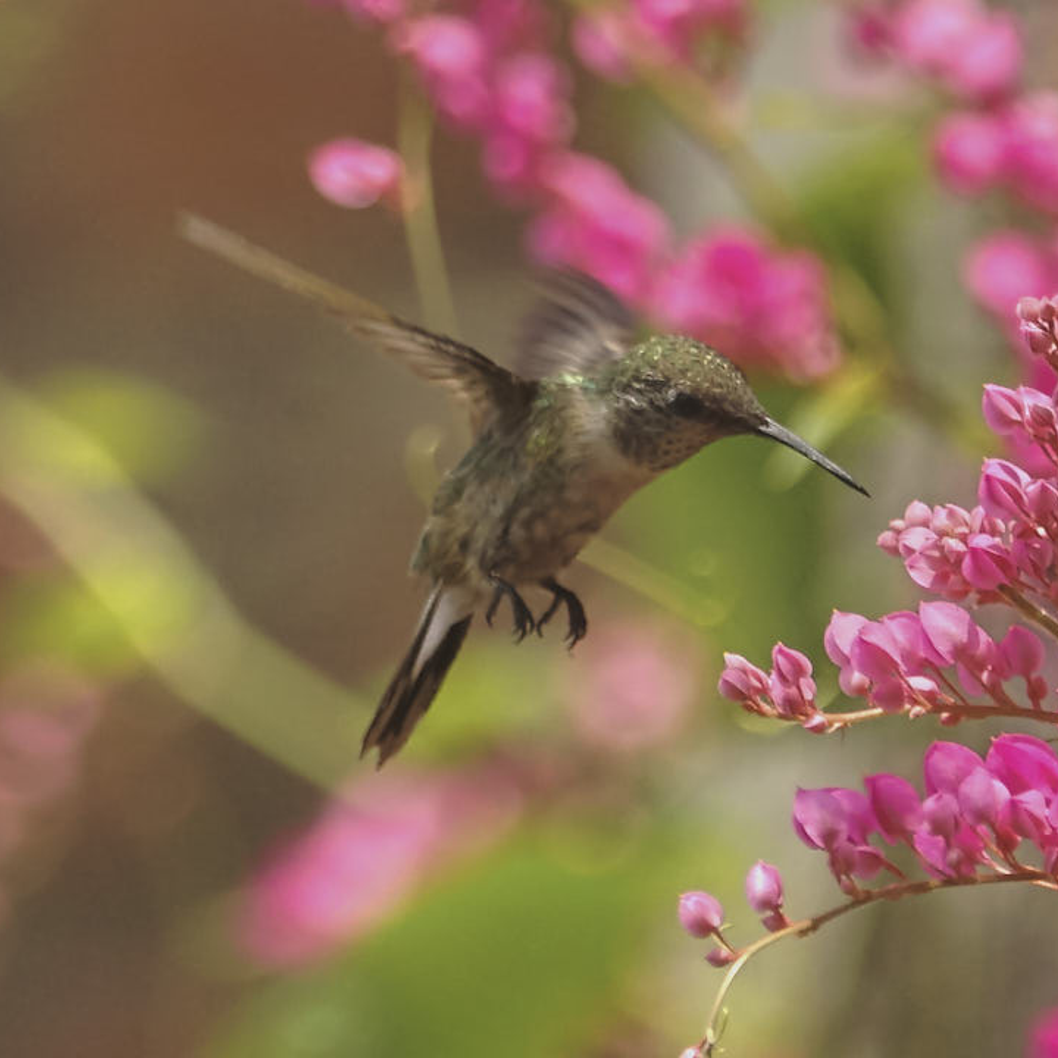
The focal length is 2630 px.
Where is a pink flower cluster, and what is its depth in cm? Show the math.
Pixel: (983, 675)
Endpoints: (1007, 872), (1057, 296)
Apparent size = √((1057 - 1007)² + (872 - 296)²) = 578 px
Real size ≈ 5.5 cm
Depth = focal length × real size / apparent size = 2630 × 5.5 / 578 = 25.0 cm
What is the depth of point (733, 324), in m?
0.411
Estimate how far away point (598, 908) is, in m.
0.483
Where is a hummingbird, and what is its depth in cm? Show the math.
Pixel: (531, 453)
Endpoints: (368, 735), (694, 340)
Apparent size = √((694 - 368)² + (735 - 340)²) = 512 px
Real size ≈ 6.8 cm
Depth = focal length × real size / apparent size = 2630 × 6.8 / 512 = 34.9 cm
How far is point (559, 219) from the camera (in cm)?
42.6
